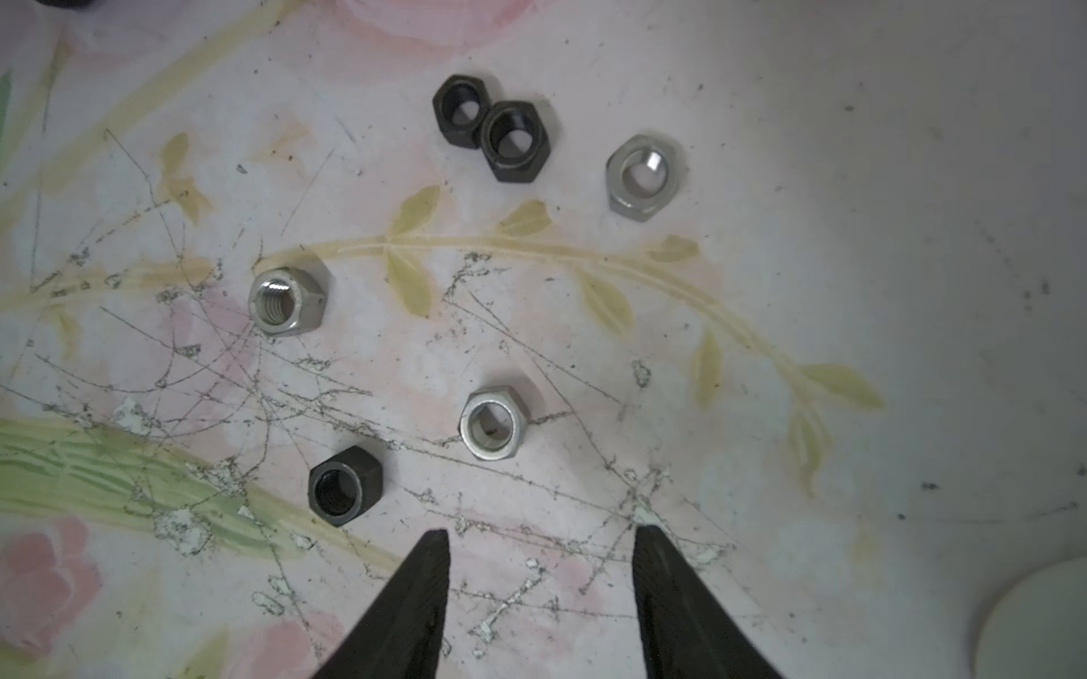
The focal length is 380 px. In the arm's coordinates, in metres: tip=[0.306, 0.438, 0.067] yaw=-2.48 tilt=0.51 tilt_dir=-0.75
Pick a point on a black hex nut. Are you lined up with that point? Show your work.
Black hex nut: pixel (462, 90)
Where the gripper would land: (551, 480)
Gap right in the image ≈ -0.034 m
Gap up in the image ≈ 0.140 m
Image right, in the arm's axes = (cos(yaw), sin(yaw)) = (cos(-2.48), sin(-2.48)) = (-0.789, -0.614)
Image up, in the arm's axes = (-sin(yaw), cos(yaw)) = (0.614, -0.789)
Move = gap right × image right + gap up × image up = -0.034 × (-0.789, -0.614) + 0.140 × (0.614, -0.789) = (0.113, -0.090) m
Goal = tip + move = (0.306, 0.438) + (0.113, -0.090) = (0.419, 0.348) m
Length of the move = √(0.113² + (-0.090)²) = 0.144 m
Lined up (within 0.02 m)? 0.144 ≥ 0.02, so no
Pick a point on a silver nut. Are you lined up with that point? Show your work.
Silver nut: pixel (496, 411)
Where the gripper would land: (551, 480)
Gap right in the image ≈ -0.022 m
Gap up in the image ≈ 0.025 m
Image right, in the arm's axes = (cos(yaw), sin(yaw)) = (cos(-2.48), sin(-2.48)) = (-0.789, -0.614)
Image up, in the arm's axes = (-sin(yaw), cos(yaw)) = (0.614, -0.789)
Move = gap right × image right + gap up × image up = -0.022 × (-0.789, -0.614) + 0.025 × (0.614, -0.789) = (0.033, -0.006) m
Goal = tip + move = (0.306, 0.438) + (0.033, -0.006) = (0.339, 0.432) m
Length of the move = √(0.033² + (-0.006)²) = 0.034 m
Lined up (within 0.02 m)? 0.034 ≥ 0.02, so no
